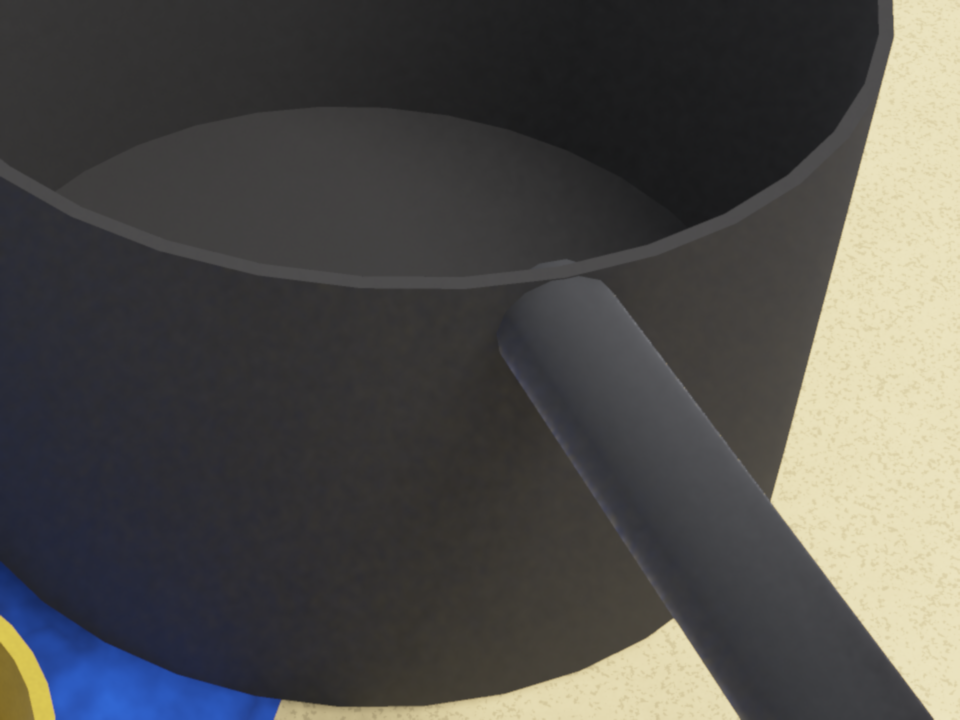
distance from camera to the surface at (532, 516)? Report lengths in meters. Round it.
0.45
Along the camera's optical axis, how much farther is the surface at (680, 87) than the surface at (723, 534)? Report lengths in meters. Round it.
0.23
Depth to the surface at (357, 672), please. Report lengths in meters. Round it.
0.48
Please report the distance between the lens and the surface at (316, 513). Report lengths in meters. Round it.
0.45
